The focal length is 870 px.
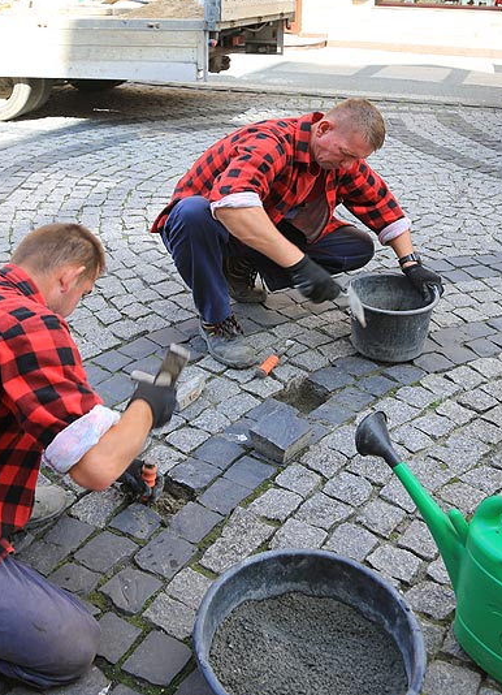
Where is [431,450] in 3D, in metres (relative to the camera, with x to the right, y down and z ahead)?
(0.70, 0.40, 3.38)

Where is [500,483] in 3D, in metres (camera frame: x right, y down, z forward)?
(0.90, 0.49, 3.18)

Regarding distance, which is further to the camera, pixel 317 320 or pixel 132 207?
pixel 132 207

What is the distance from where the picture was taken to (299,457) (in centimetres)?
333

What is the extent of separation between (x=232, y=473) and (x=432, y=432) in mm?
847

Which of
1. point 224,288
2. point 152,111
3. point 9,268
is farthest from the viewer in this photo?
point 152,111

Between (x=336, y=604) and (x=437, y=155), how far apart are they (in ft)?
19.9

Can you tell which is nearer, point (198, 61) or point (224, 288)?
point (224, 288)

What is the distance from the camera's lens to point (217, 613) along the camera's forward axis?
224 centimetres

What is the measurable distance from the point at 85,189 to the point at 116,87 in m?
5.11

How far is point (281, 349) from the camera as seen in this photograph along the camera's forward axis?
4158 millimetres

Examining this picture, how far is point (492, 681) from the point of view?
7.83ft

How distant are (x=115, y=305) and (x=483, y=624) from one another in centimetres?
281

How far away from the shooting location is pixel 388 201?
4.08 meters

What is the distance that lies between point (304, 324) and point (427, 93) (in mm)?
7345

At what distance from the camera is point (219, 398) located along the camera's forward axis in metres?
3.74

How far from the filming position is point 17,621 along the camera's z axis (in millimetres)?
2218

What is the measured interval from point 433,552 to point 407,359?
1330 millimetres

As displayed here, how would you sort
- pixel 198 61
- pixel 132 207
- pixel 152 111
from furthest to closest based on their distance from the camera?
pixel 152 111 > pixel 198 61 > pixel 132 207

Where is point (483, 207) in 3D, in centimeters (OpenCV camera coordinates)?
(169, -102, 632)

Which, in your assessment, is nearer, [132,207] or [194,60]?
[132,207]

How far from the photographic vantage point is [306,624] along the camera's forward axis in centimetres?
236

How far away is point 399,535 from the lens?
115 inches
